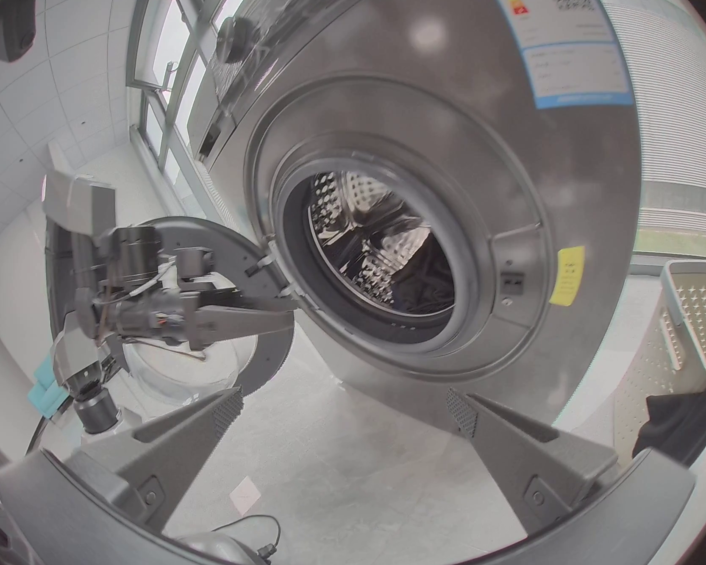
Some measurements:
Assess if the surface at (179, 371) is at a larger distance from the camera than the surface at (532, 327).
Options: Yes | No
Yes
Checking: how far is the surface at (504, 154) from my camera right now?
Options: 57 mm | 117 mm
117 mm
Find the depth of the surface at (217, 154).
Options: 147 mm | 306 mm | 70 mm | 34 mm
306 mm
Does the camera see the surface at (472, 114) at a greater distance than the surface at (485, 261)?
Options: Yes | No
No
